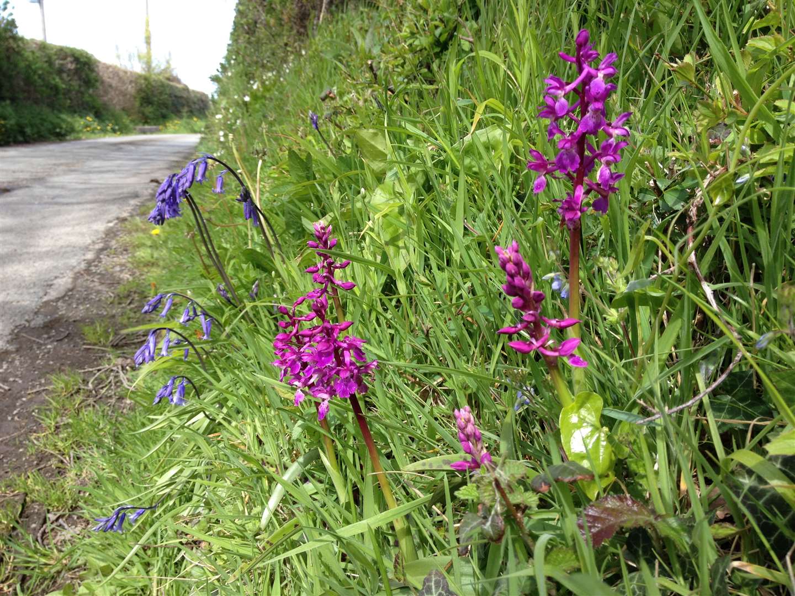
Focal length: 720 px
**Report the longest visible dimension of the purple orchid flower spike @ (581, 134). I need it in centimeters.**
8.8 cm.

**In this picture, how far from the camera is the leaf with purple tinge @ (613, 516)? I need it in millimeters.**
The camera is 290 mm from the leaf with purple tinge @ (613, 516).

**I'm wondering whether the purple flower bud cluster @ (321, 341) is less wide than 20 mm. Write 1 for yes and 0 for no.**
0

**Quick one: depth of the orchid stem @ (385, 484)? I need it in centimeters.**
37.4 cm from the camera.

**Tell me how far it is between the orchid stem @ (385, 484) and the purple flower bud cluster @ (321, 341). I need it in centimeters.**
I get 8.2 cm.

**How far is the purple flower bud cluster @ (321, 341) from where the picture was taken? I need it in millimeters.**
Estimated at 373 mm.

